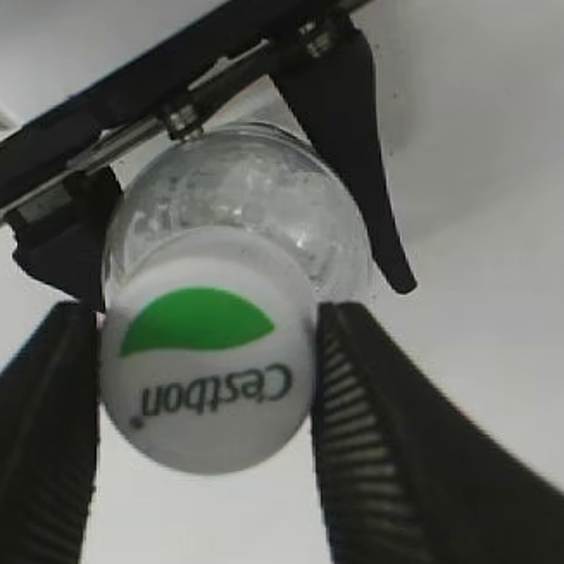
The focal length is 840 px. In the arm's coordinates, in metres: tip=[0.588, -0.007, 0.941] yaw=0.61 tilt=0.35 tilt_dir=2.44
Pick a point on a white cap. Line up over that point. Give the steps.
White cap: at (204, 375)
Where the gripper would land: (209, 368)
Error right in the picture ≈ 0.001 m
Error up in the picture ≈ 0.003 m
Picture right, in the arm's axes = (cos(yaw), sin(yaw)) = (cos(0.61), sin(0.61)) = (0.820, 0.573)
Picture up, in the arm's axes = (-sin(yaw), cos(yaw)) = (-0.573, 0.820)
Move = error right × picture right + error up × picture up = 0.001 × (0.820, 0.573) + 0.003 × (-0.573, 0.820) = (-0.001, 0.003) m
New position = tip + move = (0.588, -0.007) + (-0.001, 0.003) = (0.587, -0.004) m
Length of the move = √((-0.001)² + 0.003²) = 0.003 m
Lined up to begin with (within 0.02 m)? 0.003 < 0.02, so yes
